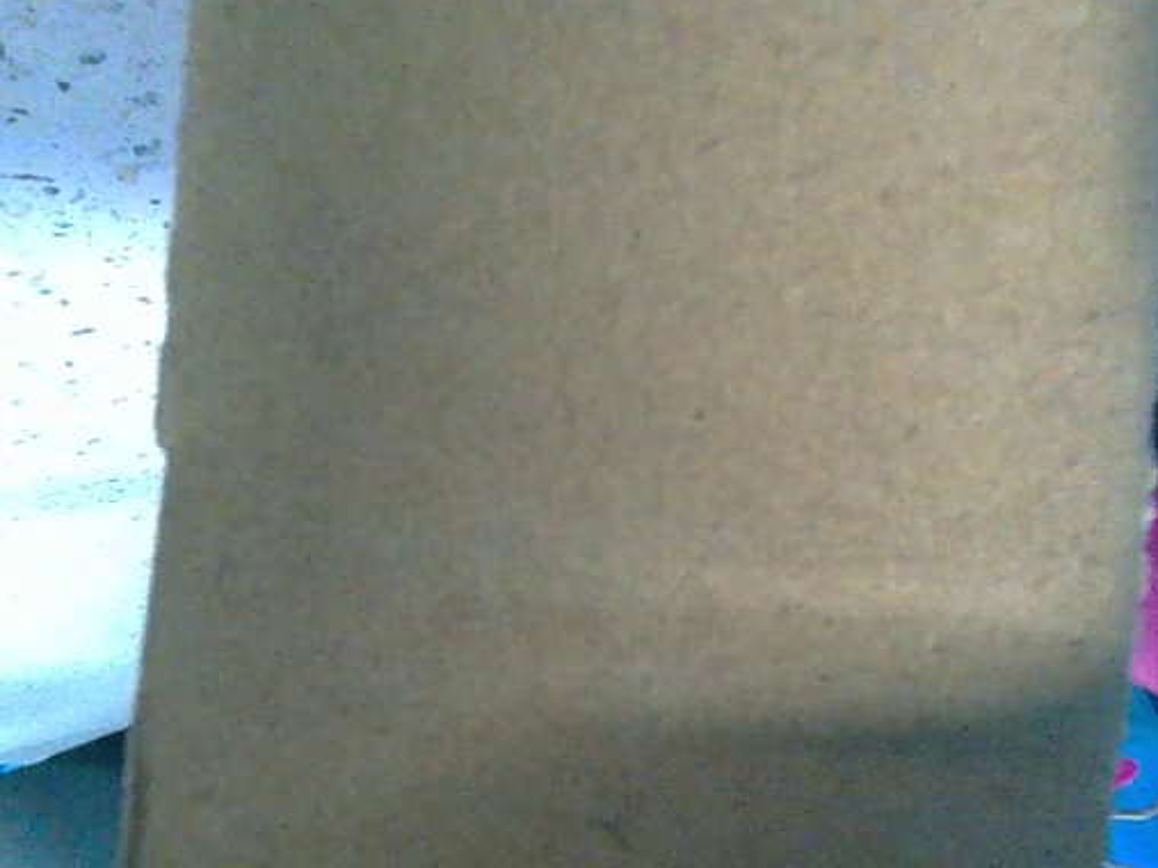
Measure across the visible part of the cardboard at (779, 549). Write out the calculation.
Real span ≈ 6.1 cm
Edge pixels: (165, 497), (1136, 580)
Span in the image = √((1136 − 165)² + (580 − 497)²) = 975 px
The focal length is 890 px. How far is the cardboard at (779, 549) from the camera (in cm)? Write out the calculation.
Depth = focal length × real span / span in the image = 890 × 6.1 / 975 = 5.6 cm
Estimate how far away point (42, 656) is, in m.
0.402
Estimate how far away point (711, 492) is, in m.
0.055
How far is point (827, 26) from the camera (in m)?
0.053
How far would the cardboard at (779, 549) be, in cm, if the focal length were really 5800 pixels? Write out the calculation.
Depth = focal length × real span / span in the image = 5800 × 6.1 / 975 = 36.3 cm
